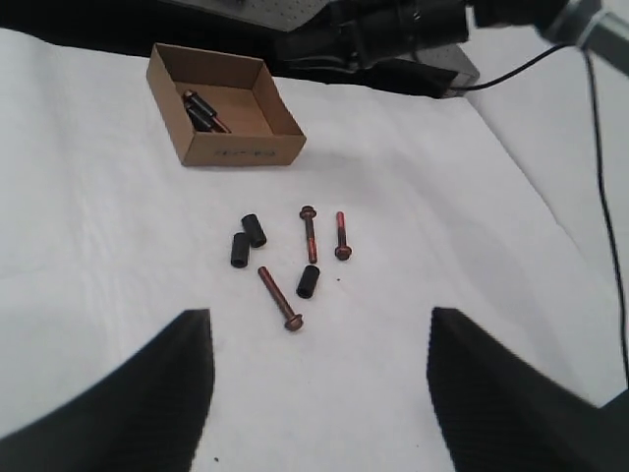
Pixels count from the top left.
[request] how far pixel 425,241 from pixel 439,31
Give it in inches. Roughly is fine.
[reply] About 12 inches
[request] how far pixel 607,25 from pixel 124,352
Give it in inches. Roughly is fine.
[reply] About 19 inches
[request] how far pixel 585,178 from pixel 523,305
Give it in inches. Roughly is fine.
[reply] About 12 inches
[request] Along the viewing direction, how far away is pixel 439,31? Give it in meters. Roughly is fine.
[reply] About 0.43 meters
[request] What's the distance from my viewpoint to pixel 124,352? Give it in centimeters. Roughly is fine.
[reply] About 40 centimeters
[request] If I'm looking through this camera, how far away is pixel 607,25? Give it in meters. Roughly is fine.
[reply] About 0.42 meters
